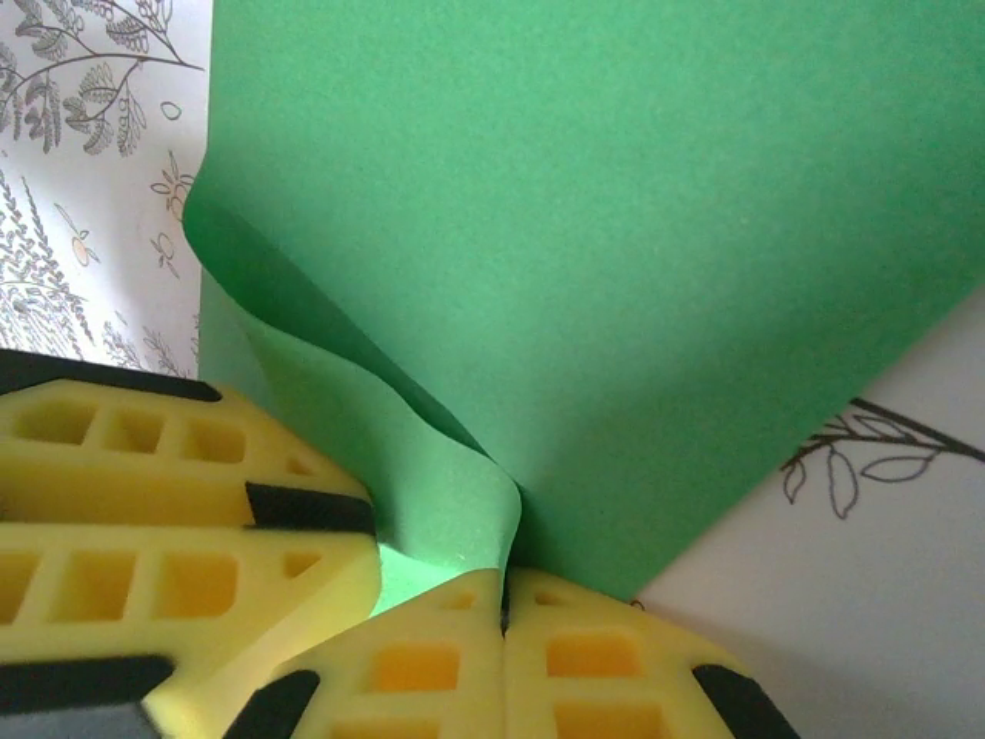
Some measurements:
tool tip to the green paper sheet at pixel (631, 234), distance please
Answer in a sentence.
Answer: The gap from the gripper tips to the green paper sheet at pixel (631, 234) is around 6.0 centimetres.
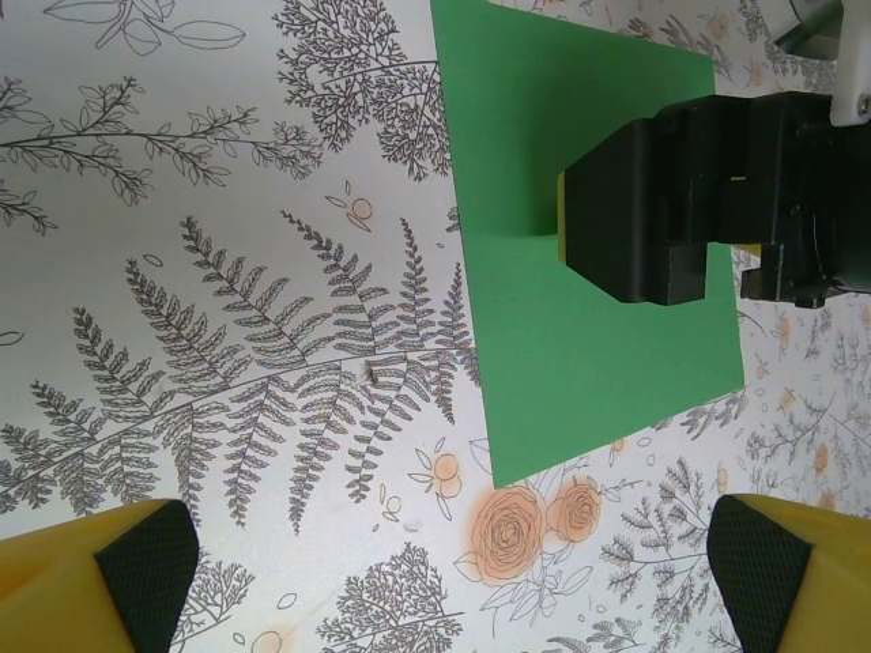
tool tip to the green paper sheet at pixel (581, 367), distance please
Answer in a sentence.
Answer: The gap from the gripper tips to the green paper sheet at pixel (581, 367) is around 16.2 centimetres.
